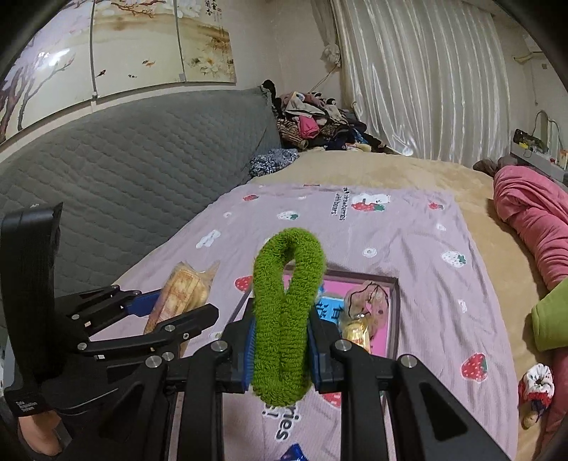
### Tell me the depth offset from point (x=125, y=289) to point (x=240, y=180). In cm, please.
Point (x=240, y=180) sits 67.3 cm further back.

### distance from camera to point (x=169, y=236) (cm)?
Close to 79.1 cm.

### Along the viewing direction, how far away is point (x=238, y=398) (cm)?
Maybe 28.5 cm.

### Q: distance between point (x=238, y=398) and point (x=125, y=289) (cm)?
It comes to 47.2 cm.

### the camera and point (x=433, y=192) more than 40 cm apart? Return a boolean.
true

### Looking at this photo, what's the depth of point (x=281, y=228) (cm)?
Approximately 65.8 cm.

